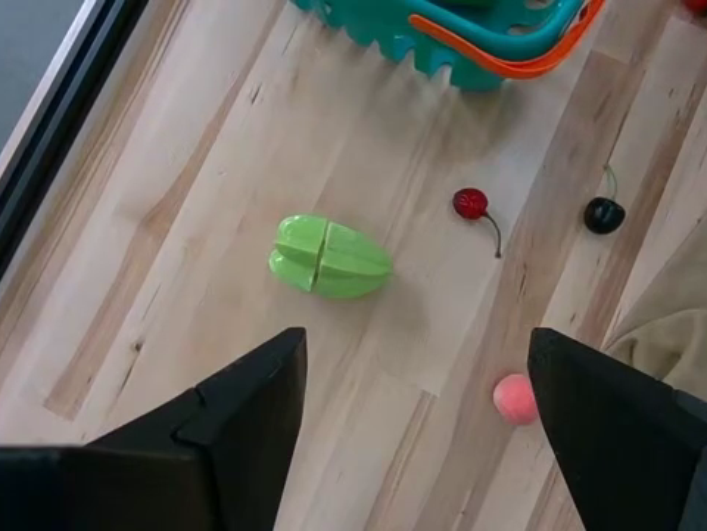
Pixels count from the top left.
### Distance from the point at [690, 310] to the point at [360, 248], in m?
0.235 metres

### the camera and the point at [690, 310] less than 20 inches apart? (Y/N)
Y

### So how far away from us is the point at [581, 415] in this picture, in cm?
8.2 centimetres

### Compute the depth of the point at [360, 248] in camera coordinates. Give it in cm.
30.4 centimetres

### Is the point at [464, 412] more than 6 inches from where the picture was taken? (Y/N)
Y

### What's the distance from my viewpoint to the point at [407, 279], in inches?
13.1 inches

